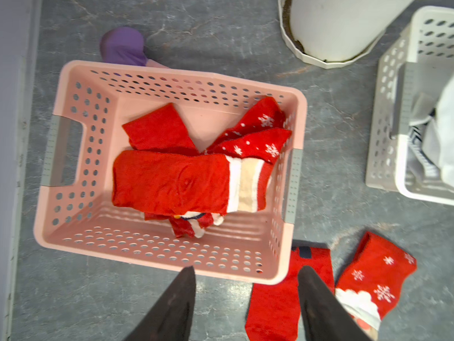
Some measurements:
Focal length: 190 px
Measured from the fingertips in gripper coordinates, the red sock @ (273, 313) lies 4.6 cm right, 22.5 cm down and 10.4 cm forward.
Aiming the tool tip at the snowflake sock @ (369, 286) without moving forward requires 18.6 cm right and 18.4 cm down.
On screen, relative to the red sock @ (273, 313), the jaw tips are higher.
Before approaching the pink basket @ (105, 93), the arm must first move 20.5 cm left and 5.3 cm up.
